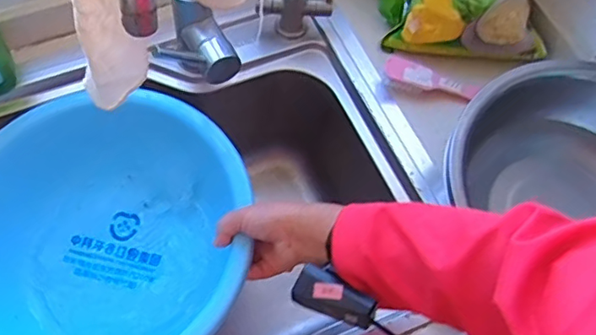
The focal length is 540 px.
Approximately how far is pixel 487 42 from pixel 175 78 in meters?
0.372

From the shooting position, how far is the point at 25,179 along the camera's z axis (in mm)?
630

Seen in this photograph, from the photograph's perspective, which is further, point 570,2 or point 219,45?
point 570,2

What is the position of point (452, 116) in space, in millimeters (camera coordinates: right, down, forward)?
(179, -57, 656)

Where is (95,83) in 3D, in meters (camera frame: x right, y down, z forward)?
(-0.162, -0.067, 0.424)

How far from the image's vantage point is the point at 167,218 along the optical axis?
2.129 feet

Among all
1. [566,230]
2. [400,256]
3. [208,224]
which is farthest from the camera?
[208,224]

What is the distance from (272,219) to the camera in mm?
485

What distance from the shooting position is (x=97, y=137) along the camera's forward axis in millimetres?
649

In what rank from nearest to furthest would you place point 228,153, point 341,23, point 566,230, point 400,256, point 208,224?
point 566,230 → point 400,256 → point 228,153 → point 208,224 → point 341,23

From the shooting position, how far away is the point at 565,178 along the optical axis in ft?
2.085

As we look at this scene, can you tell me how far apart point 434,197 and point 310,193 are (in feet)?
0.805

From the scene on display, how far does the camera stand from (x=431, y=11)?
0.643m

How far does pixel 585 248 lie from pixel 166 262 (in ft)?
1.446

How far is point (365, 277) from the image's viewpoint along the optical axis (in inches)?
17.12

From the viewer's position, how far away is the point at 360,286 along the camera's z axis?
44.2 centimetres

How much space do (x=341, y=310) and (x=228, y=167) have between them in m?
0.205

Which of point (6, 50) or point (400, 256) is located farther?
point (6, 50)

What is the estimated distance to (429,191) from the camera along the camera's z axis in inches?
23.85

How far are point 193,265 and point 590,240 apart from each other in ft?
1.346

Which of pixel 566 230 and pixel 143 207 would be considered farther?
pixel 143 207

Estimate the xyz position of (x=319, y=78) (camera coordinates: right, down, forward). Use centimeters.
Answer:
(2.4, -10.9, 68.1)

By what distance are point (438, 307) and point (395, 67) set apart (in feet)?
1.094
